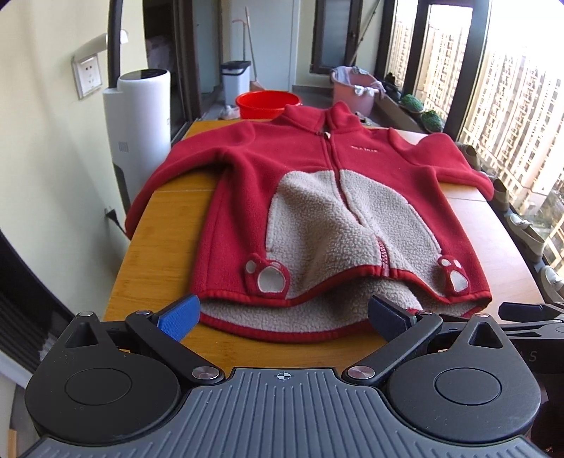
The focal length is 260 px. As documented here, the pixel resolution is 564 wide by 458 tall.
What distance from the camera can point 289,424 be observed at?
4.5 centimetres

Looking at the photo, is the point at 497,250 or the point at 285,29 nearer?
the point at 497,250

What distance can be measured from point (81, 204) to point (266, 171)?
0.505 m

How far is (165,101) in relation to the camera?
0.428m

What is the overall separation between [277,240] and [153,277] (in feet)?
0.485

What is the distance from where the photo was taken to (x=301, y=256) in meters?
0.285

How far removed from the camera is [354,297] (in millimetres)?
231

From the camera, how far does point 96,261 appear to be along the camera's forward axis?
1.994 ft

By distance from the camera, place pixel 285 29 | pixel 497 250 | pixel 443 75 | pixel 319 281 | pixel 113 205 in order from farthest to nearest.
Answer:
pixel 285 29 → pixel 443 75 → pixel 113 205 → pixel 497 250 → pixel 319 281

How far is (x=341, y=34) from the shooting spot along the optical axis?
192.3 cm

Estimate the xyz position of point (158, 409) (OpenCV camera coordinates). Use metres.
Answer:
(-0.028, 0.040, 0.044)

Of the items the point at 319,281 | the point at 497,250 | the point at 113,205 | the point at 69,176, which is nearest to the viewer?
the point at 319,281

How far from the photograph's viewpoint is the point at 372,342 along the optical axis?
0.767 ft

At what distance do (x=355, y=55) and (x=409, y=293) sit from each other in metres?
2.589

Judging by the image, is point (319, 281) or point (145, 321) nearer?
point (145, 321)

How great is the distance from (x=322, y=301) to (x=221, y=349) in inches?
4.19

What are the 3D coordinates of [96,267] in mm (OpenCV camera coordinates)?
(-523, 102, 609)

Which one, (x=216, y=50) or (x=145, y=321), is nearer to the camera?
(x=145, y=321)

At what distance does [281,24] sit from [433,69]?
139.9cm

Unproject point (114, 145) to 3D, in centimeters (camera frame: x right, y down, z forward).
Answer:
(-34.8, -18.0, 44.8)

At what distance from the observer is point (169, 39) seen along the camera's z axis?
1807 millimetres

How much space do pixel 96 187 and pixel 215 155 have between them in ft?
1.430

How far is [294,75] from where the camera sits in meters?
2.222
